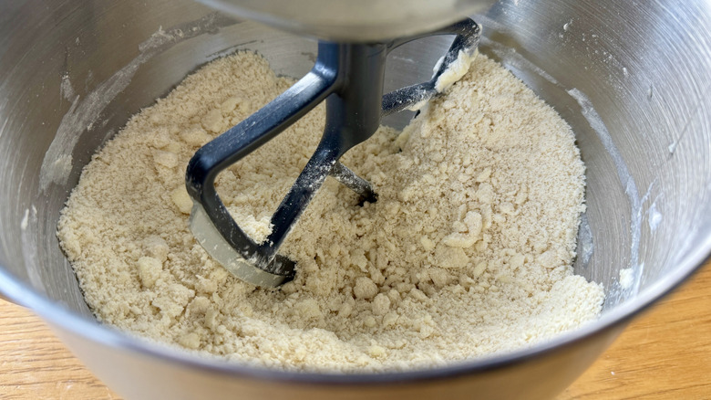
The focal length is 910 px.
At what distance from the camera does the pale yellow dough crumb at [350, 257] appear?
[A] 30.9 cm
[B] 15.7 cm
[C] 43.5 cm
[D] 22.0 cm
-> [A]
How far from the pale yellow dough crumb at [350, 257] is point [170, 81]?
[A] 5.8 cm
[B] 16.0 cm
[C] 9.6 cm
-> [C]
So how far away from us is point [183, 98] in this picture?
[A] 33.2 cm
[B] 72.1 cm
[C] 156.2 cm
[D] 338.6 cm
-> [A]
Estimate the distance from the camera to point [170, 81].
[A] 20.3 cm
[B] 33.7 cm
-> [B]
Please report the distance between the lens and point [644, 29].
[A] 41.9 cm
[B] 29.8 cm
-> [B]
How far away does point [122, 183] sit from the point where this was shot?
[A] 31.3 cm
[B] 10.9 cm
[C] 18.5 cm
-> [A]
